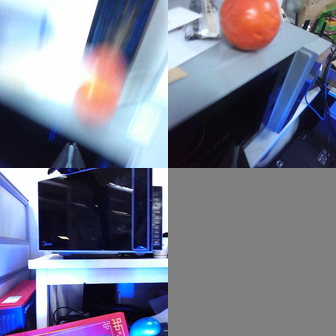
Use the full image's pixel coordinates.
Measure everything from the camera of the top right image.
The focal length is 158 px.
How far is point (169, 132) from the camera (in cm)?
12.0
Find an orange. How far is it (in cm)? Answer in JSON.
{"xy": [250, 21], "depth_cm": 17.1}
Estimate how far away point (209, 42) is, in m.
0.218
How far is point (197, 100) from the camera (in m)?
0.143
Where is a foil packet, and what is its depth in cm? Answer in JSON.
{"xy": [202, 19], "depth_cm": 25.0}
